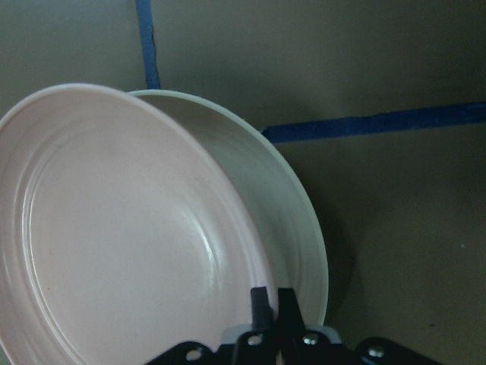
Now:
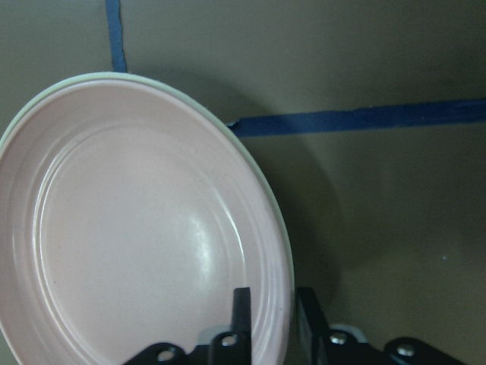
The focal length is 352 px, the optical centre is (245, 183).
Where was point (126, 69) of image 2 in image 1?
[159, 86]
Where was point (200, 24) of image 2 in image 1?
[228, 44]
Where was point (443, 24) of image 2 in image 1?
[451, 36]
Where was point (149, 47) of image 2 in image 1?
[180, 66]
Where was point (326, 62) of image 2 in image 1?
[345, 74]
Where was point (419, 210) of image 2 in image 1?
[437, 203]
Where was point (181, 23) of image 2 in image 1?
[211, 43]
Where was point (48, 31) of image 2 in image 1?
[84, 54]
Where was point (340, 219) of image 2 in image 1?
[364, 215]
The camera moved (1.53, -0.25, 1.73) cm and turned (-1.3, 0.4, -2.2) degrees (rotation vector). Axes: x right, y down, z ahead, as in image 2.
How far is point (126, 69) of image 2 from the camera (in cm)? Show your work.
In image 1: (159, 86)
Lens distortion: small
With the camera's turn undone = (159, 86) rotated by (1.3, -0.4, 2.2) degrees = (160, 74)
Shift in x = 160 - 126 = 34 px
Pixels from centre = 160 - 245 = -85 px
Depth = (focal length * move right - pixels from centre * move ahead) / shift = (352 * 1.53 - (-85) * 1.73) / 34 = (538.56 - (-147.05)) / 34 = 685.61 / 34 = 20.2 cm
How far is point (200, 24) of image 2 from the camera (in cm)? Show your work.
In image 1: (228, 44)
Lens distortion: small
With the camera's turn undone = (228, 44) rotated by (1.3, -0.4, 2.2) degrees = (231, 34)
Shift in x = 231 - 200 = 31 px
Pixels from centre = 231 - 245 = -14 px
Depth = (focal length * move right - pixels from centre * move ahead) / shift = (352 * 1.53 - (-14) * 1.73) / 31 = (538.56 - (-24.22)) / 31 = 562.78 / 31 = 18.2 cm
